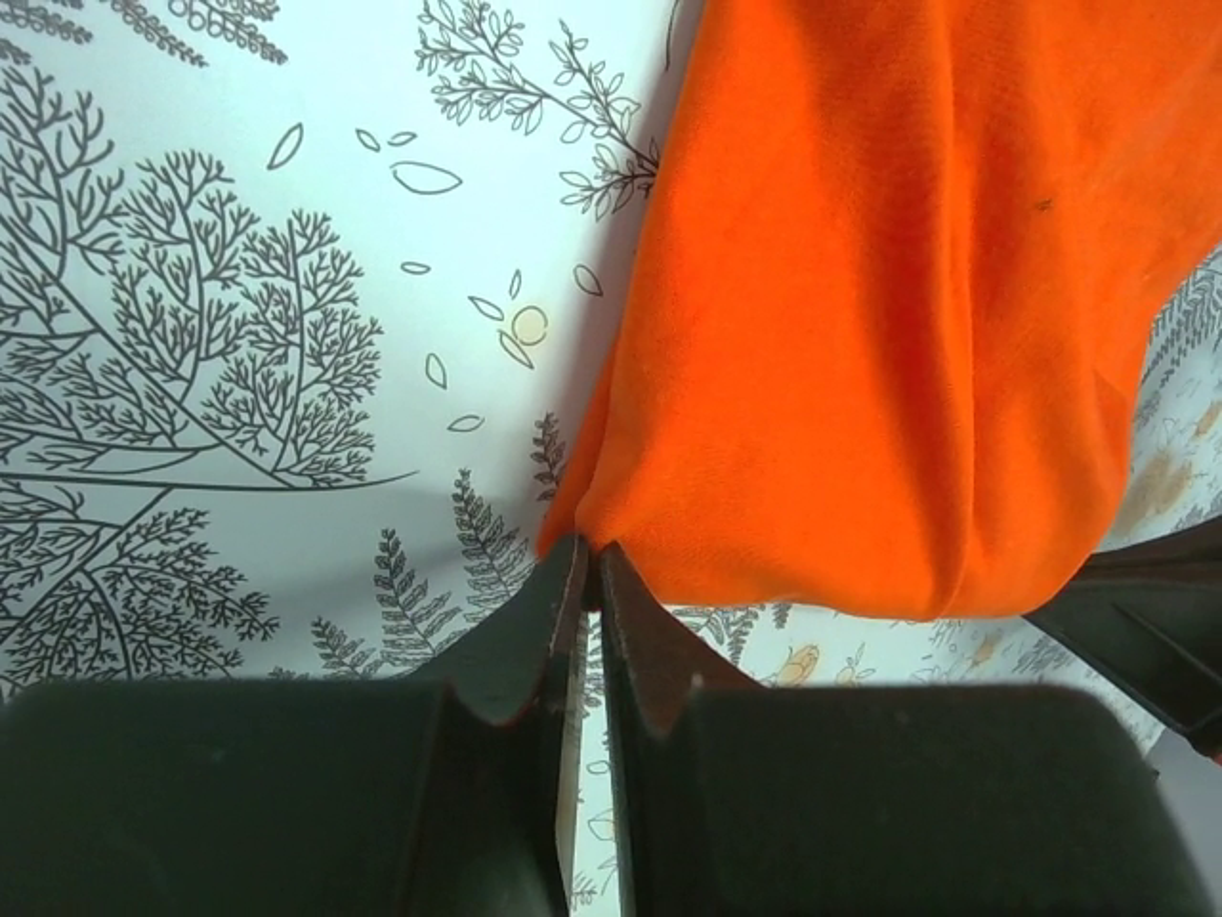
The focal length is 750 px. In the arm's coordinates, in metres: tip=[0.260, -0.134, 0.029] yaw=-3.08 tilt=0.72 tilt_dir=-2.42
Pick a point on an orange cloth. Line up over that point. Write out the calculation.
Orange cloth: pixel (930, 211)
Going straight down, the gripper lands at: (589, 556)
Offset right in the image ≈ 0.070 m
Offset up in the image ≈ 0.063 m
Image right, in the arm's axes = (cos(yaw), sin(yaw)) = (cos(-3.08), sin(-3.08)) = (-0.998, -0.062)
Image up, in the arm's axes = (-sin(yaw), cos(yaw)) = (0.062, -0.998)
Move = offset right × image right + offset up × image up = 0.070 × (-0.998, -0.062) + 0.063 × (0.062, -0.998) = (-0.066, -0.067) m
Goal = tip + move = (0.260, -0.134) + (-0.066, -0.067) = (0.194, -0.201) m
Distance to move = √((-0.066)² + (-0.067)²) = 0.094 m
Lined up to begin with (within 0.02 m)? 0.094 ≥ 0.02, so no
